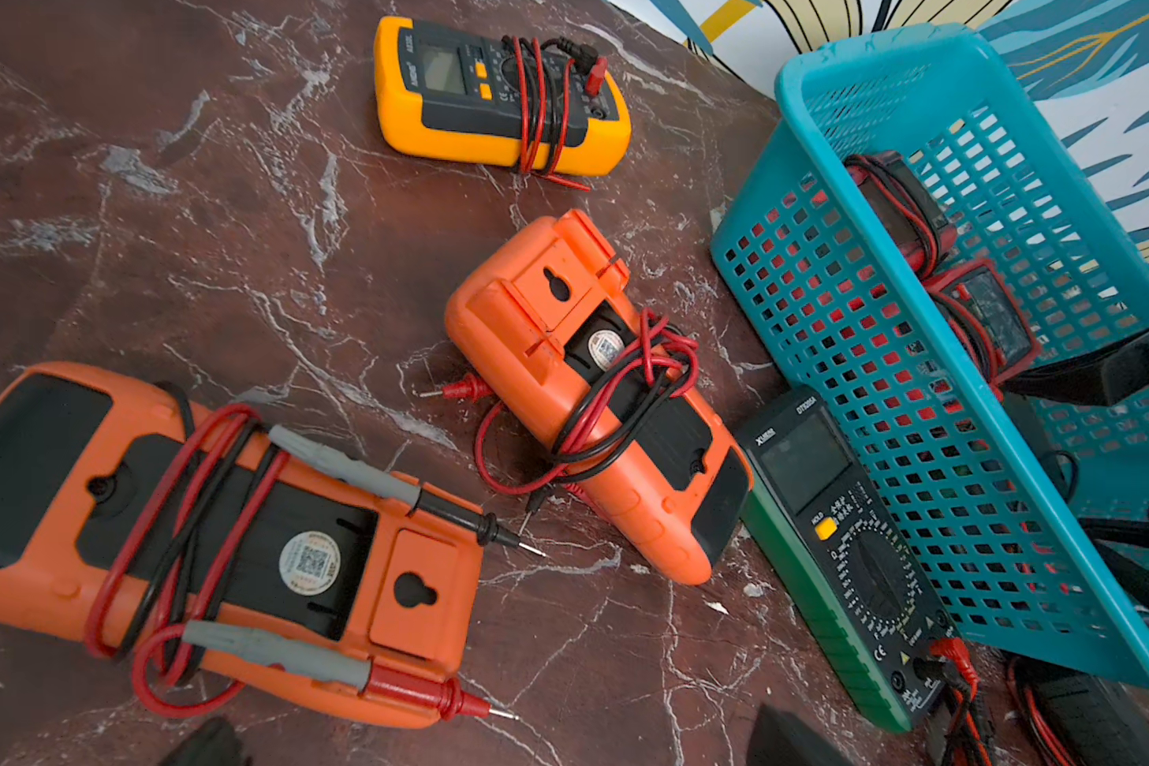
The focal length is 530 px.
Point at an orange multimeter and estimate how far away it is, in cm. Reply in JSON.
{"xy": [544, 321], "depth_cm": 22.6}
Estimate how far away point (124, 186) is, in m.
0.238
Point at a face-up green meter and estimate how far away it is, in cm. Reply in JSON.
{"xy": [818, 521], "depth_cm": 29.0}
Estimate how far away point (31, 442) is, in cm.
16.2
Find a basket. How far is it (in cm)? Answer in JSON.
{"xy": [912, 91], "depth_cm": 37.2}
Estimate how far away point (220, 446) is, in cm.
17.7
